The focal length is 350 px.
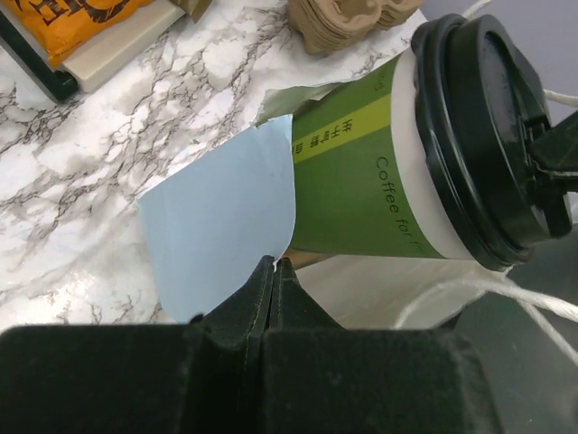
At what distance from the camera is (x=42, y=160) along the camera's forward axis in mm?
335

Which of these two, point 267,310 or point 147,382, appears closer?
point 147,382

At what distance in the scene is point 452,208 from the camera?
9.8cm

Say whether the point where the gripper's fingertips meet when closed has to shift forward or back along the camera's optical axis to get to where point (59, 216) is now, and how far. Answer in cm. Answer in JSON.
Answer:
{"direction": "forward", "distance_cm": 18.3}

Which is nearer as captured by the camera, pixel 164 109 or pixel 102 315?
pixel 102 315

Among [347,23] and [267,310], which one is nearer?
[267,310]

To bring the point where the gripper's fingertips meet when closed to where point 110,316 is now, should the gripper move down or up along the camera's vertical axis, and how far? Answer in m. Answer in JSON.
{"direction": "down", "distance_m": 0.073}

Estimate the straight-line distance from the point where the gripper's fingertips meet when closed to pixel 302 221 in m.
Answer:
0.022

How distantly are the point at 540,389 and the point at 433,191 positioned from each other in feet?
2.170

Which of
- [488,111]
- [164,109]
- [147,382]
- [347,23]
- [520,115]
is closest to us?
[147,382]

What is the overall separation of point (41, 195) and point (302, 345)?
1.250 feet

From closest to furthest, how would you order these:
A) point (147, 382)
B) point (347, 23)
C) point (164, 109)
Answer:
point (147, 382), point (164, 109), point (347, 23)

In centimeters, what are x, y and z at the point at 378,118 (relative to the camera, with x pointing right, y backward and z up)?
(2.7, -11.0, 3.2)

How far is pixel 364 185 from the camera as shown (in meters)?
0.118

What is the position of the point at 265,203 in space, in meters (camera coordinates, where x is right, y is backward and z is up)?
(-0.011, -0.155, 0.008)

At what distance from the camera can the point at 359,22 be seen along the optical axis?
436 mm

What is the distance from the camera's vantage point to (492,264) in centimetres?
11.2

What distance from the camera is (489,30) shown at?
11.0 cm

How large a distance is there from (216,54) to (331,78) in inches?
6.63

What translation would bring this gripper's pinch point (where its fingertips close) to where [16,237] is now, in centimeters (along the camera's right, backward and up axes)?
(-24.1, -16.6, 0.4)

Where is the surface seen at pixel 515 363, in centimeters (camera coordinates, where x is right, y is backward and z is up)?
(35.8, -55.9, -22.6)

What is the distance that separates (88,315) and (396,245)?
0.314 meters

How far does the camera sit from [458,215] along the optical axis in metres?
0.099

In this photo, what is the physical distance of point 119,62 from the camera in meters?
0.368

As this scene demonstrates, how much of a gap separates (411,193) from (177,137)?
0.344m

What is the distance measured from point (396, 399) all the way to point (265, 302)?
6.9 centimetres

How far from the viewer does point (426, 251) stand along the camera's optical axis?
0.393 ft
